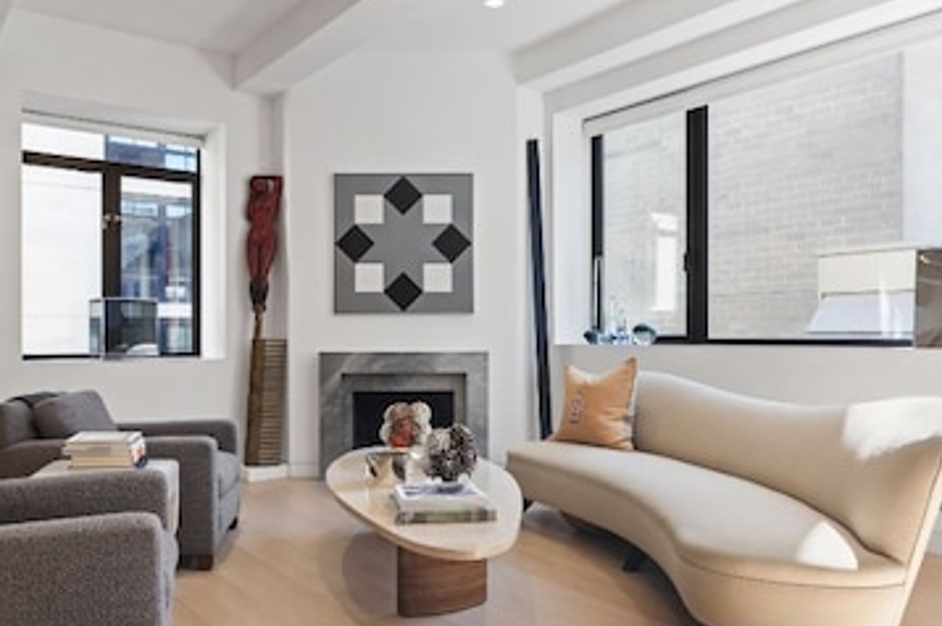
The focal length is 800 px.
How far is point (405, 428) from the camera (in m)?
3.765
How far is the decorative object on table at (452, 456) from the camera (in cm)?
315.0
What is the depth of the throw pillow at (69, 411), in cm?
346.9
